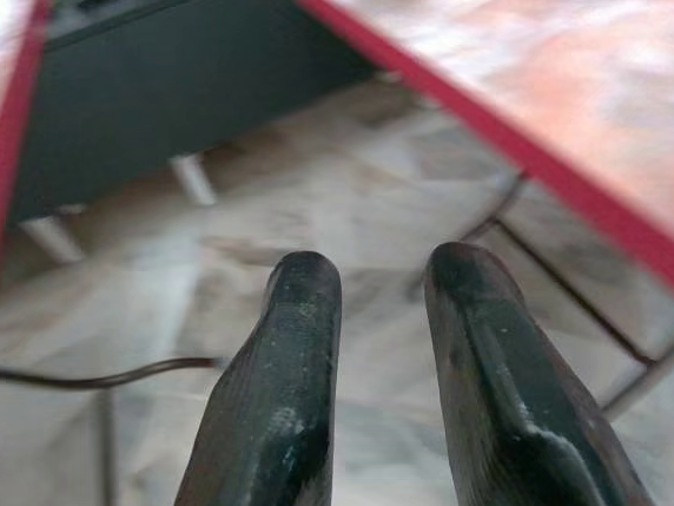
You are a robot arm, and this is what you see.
excess range of the point at (156, 367) relative to the point at (546, 169) (centimeters) = 78
extra camera distance the point at (470, 0) compared to the point at (468, 53) (centimeters) = 3
measured depth of the point at (377, 40) (centimeters) = 23
the point at (467, 319) range from camera (centimeters) = 7
estimated 3D distance, the point at (156, 367) to the point at (467, 319) (centimeters) = 96
the point at (159, 10) depth value (centimeters) = 96
